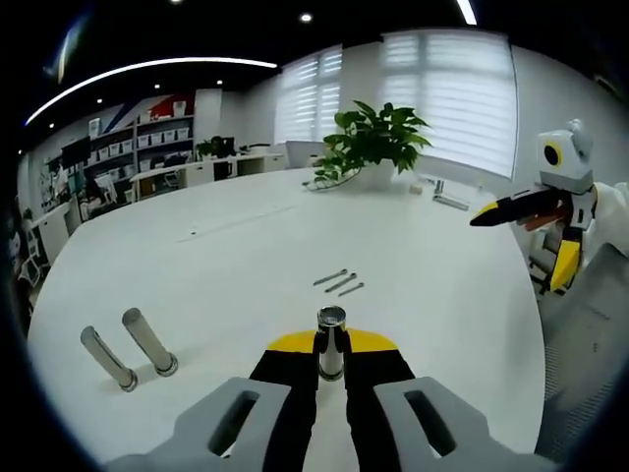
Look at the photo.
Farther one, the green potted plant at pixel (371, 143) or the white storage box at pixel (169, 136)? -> The white storage box
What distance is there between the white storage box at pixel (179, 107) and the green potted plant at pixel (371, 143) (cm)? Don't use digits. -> Five hundred centimetres
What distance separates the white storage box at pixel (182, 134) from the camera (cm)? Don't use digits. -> Three hundred thirty-nine centimetres
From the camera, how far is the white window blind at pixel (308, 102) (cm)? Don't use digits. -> Two hundred ninety-six centimetres
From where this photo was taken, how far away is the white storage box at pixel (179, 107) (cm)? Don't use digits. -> Three hundred eight centimetres
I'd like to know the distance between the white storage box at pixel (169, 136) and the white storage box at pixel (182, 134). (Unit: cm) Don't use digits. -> Thirty-two centimetres
